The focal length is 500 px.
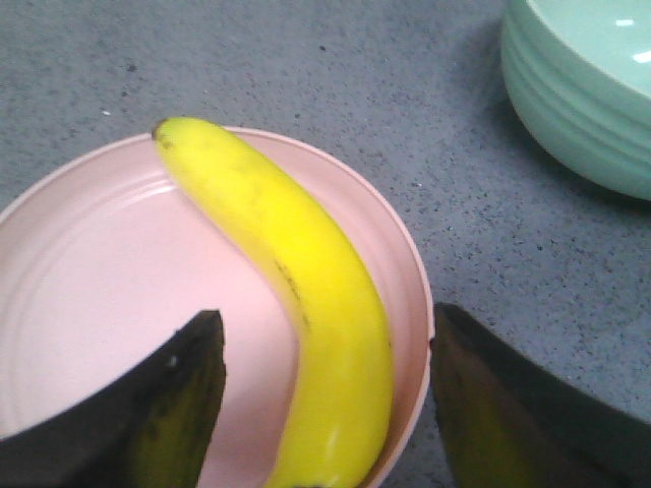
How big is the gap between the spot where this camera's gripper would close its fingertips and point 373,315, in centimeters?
7.2

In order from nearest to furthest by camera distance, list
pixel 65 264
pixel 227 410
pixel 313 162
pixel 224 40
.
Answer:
pixel 227 410, pixel 65 264, pixel 313 162, pixel 224 40

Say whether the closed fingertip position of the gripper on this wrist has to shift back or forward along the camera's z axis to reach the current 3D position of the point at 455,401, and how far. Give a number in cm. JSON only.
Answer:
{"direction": "back", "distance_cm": 1.8}

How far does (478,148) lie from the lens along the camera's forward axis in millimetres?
300

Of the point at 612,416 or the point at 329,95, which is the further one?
the point at 329,95

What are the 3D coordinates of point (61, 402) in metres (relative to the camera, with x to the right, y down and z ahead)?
(-0.104, 0.070, 0.198)

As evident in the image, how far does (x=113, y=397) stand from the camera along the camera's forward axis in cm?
7.4

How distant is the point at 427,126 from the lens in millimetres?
307

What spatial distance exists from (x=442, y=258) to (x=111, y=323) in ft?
0.523

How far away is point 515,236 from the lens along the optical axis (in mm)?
268

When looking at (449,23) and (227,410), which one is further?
(449,23)

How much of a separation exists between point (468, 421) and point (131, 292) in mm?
177

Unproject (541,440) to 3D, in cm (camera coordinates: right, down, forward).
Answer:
(2.7, 2.7, 6.3)

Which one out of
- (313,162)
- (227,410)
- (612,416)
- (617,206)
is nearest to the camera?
(612,416)

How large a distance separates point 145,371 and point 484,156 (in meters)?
0.256

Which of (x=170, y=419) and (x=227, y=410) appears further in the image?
(x=227, y=410)

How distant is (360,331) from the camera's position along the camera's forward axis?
178 millimetres

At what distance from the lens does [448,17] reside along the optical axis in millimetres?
374

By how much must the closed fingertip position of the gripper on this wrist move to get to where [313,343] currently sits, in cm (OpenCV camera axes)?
(-0.4, 1.0, 6.4)

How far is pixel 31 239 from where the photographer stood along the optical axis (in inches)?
9.04

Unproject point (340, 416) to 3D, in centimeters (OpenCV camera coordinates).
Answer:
(0.5, 6.3, 16.4)

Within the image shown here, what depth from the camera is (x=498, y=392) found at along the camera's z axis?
3.07 inches

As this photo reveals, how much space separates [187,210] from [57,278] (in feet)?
0.212

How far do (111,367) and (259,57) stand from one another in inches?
8.34

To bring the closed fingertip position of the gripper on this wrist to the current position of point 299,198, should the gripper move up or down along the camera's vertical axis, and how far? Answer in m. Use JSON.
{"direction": "up", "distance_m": 0.043}

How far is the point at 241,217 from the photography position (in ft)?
0.666

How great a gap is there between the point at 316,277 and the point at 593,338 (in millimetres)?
145
